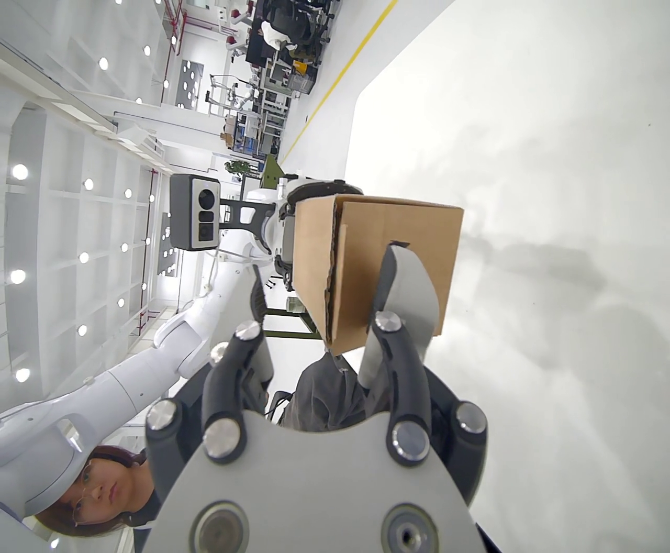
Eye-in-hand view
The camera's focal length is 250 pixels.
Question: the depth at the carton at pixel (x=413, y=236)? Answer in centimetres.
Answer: 13.3

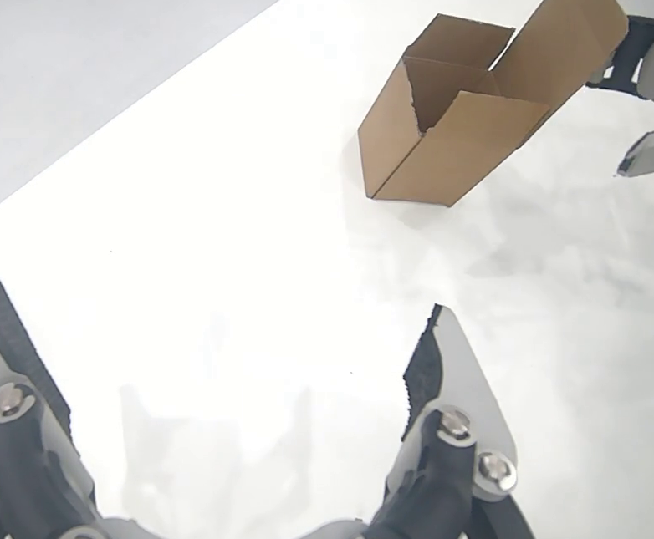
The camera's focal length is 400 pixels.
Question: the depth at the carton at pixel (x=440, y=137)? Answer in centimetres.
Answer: 31.6

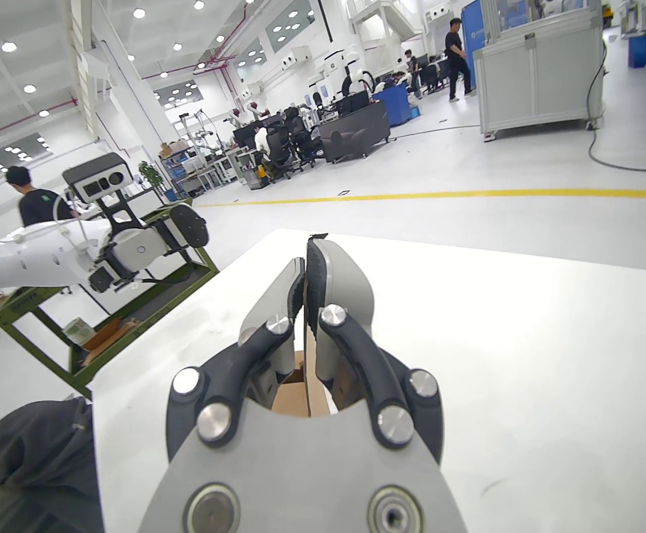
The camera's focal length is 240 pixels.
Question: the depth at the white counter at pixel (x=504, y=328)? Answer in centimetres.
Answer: 26.3

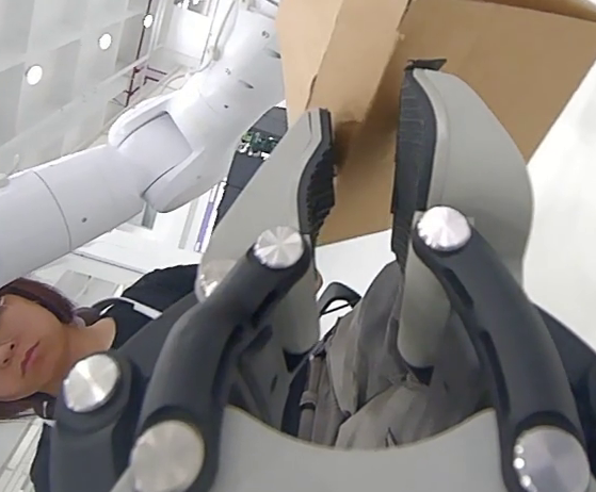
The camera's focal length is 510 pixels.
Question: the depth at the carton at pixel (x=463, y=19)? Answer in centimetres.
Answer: 12.0

